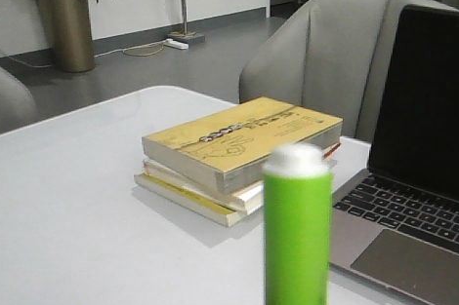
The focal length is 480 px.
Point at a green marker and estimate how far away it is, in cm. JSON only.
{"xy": [297, 176], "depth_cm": 9.2}
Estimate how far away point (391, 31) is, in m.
0.969
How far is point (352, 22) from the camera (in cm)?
98.6
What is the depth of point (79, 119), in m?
0.763
